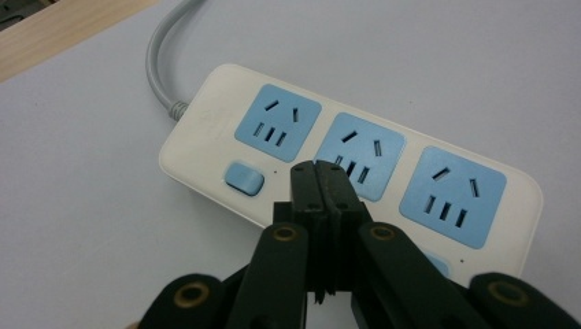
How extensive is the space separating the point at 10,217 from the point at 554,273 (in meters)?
0.303

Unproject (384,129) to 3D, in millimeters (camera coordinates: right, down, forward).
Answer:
(43, -16, 135)

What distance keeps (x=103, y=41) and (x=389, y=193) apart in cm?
23.8

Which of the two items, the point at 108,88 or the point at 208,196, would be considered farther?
the point at 108,88

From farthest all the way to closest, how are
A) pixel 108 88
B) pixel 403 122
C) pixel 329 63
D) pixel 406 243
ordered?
pixel 108 88 → pixel 329 63 → pixel 403 122 → pixel 406 243

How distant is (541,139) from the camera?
0.153 meters

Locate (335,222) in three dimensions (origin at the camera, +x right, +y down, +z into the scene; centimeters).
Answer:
(1.2, 1.5, 7.8)

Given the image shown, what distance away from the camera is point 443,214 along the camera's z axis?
120 millimetres

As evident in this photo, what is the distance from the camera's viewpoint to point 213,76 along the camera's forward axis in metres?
0.162

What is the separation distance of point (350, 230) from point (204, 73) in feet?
0.538

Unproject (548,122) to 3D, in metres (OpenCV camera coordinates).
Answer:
(0.136, -0.022, 0.155)

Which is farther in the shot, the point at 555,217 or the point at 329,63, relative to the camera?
the point at 329,63

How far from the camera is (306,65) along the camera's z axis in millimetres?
190

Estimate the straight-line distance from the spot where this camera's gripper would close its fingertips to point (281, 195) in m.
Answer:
0.025

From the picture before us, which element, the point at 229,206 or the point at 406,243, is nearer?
the point at 406,243

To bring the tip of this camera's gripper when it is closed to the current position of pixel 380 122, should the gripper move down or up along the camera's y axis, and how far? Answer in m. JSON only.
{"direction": "up", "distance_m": 0.027}

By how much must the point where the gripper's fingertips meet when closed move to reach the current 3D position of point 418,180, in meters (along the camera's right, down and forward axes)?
(0.045, -0.001, 0.012)

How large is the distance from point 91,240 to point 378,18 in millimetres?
225

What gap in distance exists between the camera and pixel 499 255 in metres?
0.112

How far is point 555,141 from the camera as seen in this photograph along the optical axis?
5.96 inches

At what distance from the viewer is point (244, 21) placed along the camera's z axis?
211mm

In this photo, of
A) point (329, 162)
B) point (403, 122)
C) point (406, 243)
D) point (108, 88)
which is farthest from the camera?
point (108, 88)

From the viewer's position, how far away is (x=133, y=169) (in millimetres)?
185

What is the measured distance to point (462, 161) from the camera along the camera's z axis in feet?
0.411

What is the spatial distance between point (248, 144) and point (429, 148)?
82 mm

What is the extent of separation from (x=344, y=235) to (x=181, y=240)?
11.8 centimetres

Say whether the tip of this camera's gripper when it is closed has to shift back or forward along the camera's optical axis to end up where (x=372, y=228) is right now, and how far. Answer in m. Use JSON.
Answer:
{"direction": "back", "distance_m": 0.040}
